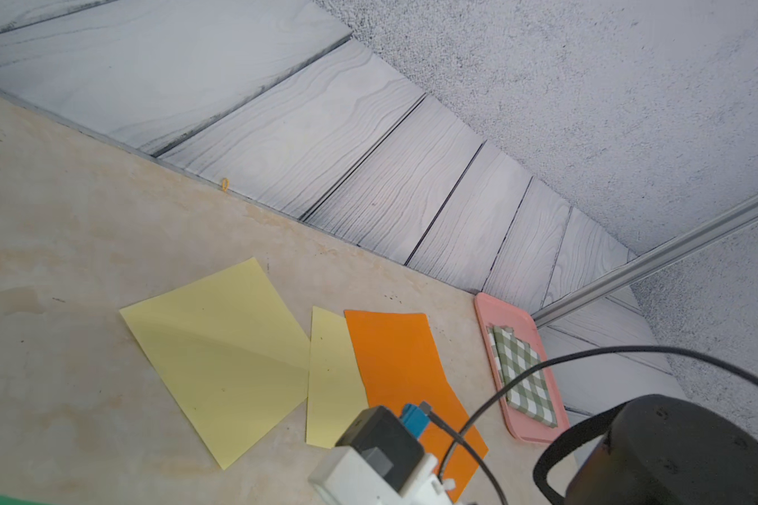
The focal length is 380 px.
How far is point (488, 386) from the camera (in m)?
0.713
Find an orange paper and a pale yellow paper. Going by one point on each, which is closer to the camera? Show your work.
Orange paper: pixel (395, 349), depth ≈ 61.0 cm
Pale yellow paper: pixel (222, 339), depth ≈ 44.4 cm
Depths: 44.4 < 61.0
Closer: pale yellow paper
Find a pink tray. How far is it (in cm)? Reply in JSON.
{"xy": [496, 313], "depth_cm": 83.3}
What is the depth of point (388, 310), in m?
0.642
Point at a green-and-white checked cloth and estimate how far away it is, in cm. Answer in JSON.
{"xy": [514, 355], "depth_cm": 78.1}
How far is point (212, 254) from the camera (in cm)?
48.6
